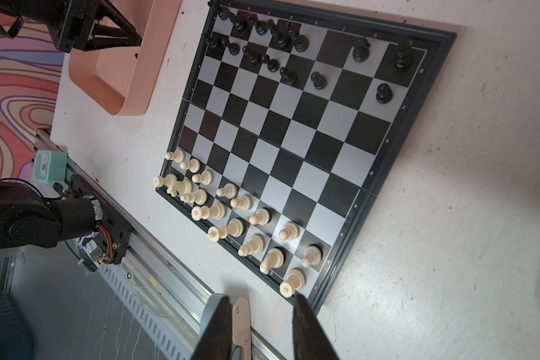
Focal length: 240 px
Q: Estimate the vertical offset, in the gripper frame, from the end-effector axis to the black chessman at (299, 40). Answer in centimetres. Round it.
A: The gripper should go 9 cm up.
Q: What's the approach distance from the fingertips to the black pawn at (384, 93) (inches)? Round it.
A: 5 in ahead.
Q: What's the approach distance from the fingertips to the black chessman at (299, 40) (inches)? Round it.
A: 8 in ahead.
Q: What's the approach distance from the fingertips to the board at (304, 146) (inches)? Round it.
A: 6 in ahead.
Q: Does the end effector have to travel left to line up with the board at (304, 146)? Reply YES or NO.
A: NO
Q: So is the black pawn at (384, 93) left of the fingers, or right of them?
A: It's right for the black pawn at (384, 93).
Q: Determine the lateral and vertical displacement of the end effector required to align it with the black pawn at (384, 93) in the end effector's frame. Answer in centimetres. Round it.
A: It's 10 cm to the right and 5 cm up in the gripper's frame.
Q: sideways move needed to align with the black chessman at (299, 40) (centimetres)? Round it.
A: Close to 4 cm to the right.
